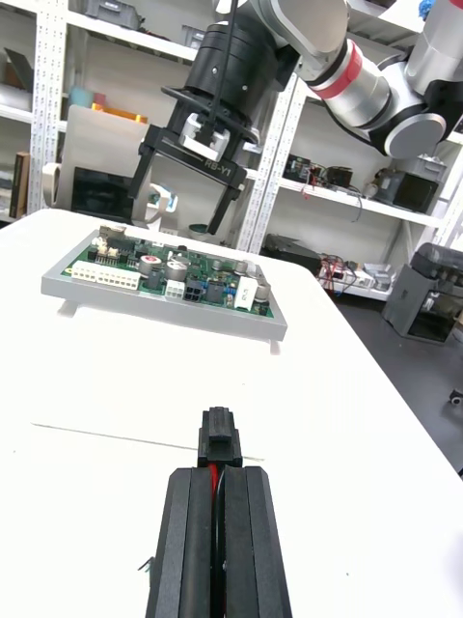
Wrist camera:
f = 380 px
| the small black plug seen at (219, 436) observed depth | 0.115 meters |
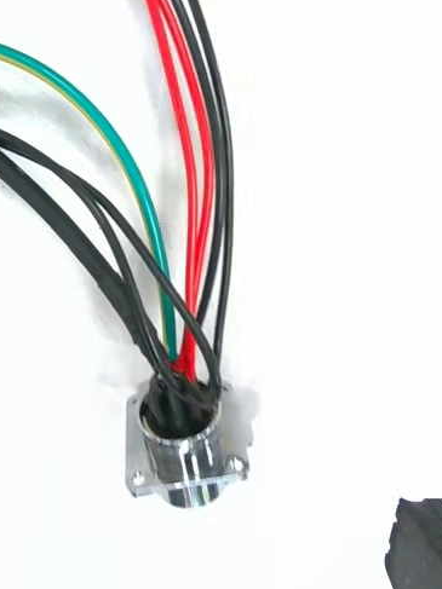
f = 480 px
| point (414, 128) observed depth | 0.126 meters |
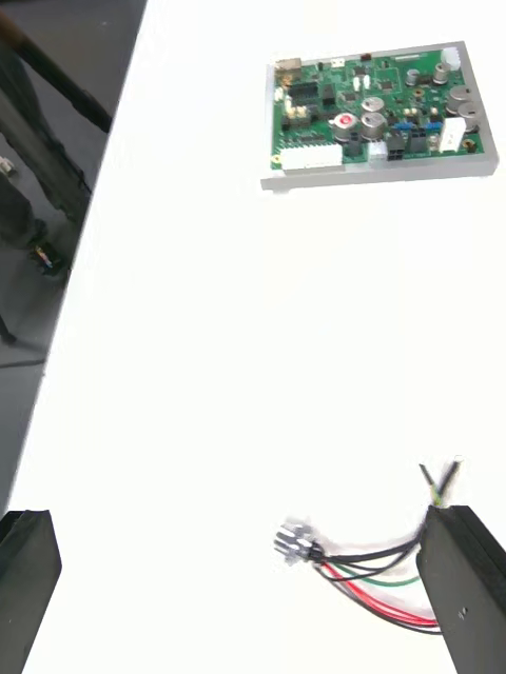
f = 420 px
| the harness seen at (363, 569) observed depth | 0.355 meters |
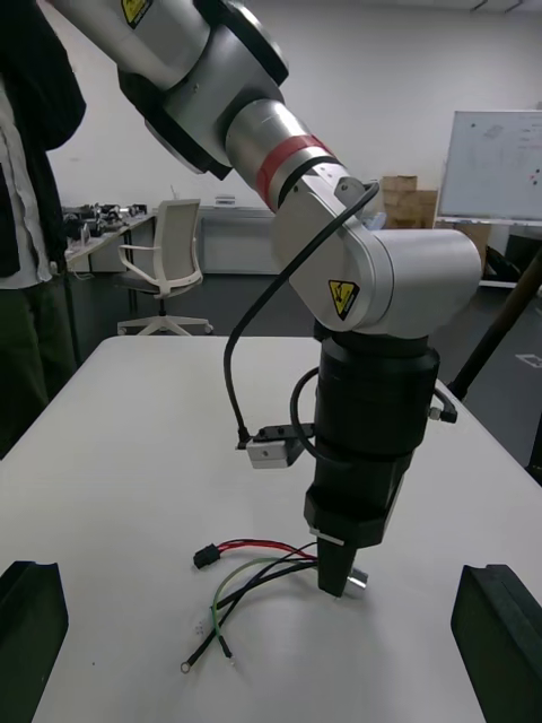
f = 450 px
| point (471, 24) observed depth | 4.423 meters |
